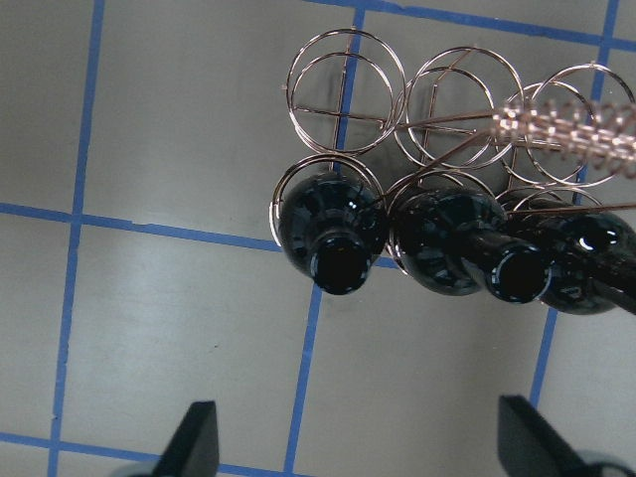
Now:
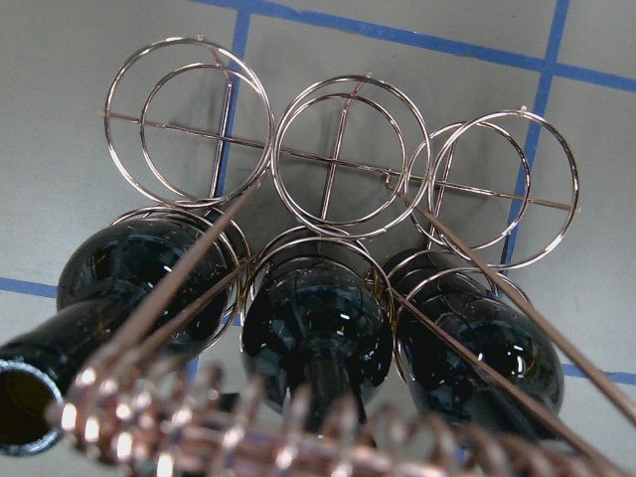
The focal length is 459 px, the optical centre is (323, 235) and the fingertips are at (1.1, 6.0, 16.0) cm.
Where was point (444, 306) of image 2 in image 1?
[540, 217]
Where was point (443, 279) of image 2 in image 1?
[538, 194]
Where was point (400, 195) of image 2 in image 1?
[492, 143]
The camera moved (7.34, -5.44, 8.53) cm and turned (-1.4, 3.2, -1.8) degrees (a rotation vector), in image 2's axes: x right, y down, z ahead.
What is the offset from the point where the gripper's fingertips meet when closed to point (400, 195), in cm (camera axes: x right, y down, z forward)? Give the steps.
Match in image 1: (492, 143)
Lens distortion: small
Without the rotation = (492, 143) rotated by (1.4, -3.2, 1.8) degrees = (467, 138)
Parallax in x = 467 - 400 = 67 px
Pixels from centre = 467 - 323 = 144 px
Depth = (focal length * move right - pixels from centre * move ahead) / parallax = (459 * 7.34 - 144 * 8.53) / 67 = (3369.06 - 1228.32) / 67 = 2140.74 / 67 = 32.0 cm
Right of the camera = (x - centre x) * depth / focal length = (400 - 323) * 32.0 / 459 = 5.4 cm
Down from the camera = (y - centre y) * depth / focal length = (195 - 235) * 32.0 / 459 = -2.8 cm
Offset = (right, down, depth) - fingertips = (5.4, -2.8, 32.0) - (1.1, 6.0, 16.0) = (4.3, -8.8, 16.0) cm
Would the fingertips close on that exact spot? no
